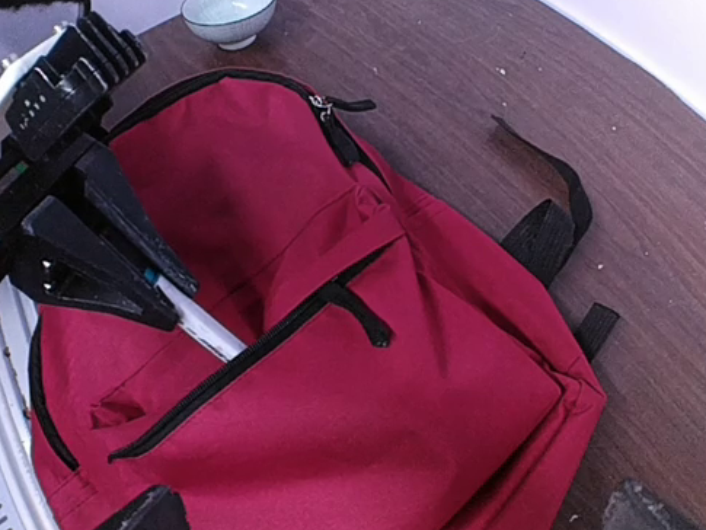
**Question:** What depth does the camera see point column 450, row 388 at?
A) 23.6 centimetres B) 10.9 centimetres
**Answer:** A

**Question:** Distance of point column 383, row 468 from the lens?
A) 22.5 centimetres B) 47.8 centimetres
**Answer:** A

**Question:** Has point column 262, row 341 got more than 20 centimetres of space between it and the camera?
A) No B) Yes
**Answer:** B

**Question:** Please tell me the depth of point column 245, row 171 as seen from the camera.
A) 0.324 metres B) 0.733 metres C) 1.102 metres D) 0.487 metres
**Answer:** A

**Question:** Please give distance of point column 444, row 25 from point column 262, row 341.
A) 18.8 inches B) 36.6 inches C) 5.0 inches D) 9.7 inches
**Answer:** A

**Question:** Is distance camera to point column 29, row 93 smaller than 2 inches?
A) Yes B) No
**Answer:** B

